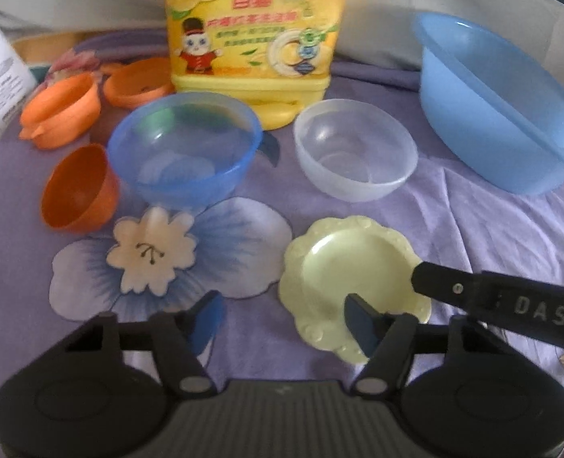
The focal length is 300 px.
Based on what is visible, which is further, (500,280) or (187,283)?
(187,283)

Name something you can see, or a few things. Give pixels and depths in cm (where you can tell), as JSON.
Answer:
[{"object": "blue bowl", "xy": [185, 156], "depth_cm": 22.7}, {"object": "large blue basin", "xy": [498, 120], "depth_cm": 18.3}, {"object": "clear bowl", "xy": [354, 152]}, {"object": "pale yellow scalloped plate", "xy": [344, 273], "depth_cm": 18.6}, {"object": "yellow detergent jug", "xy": [256, 40], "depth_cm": 20.7}]

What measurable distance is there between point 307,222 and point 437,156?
0.160m

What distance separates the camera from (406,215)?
21.7 centimetres

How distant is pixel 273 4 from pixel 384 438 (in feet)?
0.827

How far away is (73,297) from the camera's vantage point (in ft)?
0.522

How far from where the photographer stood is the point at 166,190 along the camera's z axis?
0.530 ft

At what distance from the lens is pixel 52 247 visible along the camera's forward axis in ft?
0.577

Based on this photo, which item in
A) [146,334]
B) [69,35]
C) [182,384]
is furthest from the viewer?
[69,35]

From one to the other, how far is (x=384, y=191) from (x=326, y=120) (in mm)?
77

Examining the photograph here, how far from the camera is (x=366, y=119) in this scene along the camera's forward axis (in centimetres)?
22.8

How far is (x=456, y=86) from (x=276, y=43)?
15.9 centimetres

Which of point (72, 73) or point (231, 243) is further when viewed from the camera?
point (72, 73)

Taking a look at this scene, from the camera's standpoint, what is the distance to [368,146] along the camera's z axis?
24.6 cm

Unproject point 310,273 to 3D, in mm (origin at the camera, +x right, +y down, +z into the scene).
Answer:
(17, 27, 182)

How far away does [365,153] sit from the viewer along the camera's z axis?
24.6cm

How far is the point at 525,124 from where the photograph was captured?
0.159 m

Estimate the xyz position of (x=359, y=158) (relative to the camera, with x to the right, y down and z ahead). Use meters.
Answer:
(0.066, -0.060, 0.244)
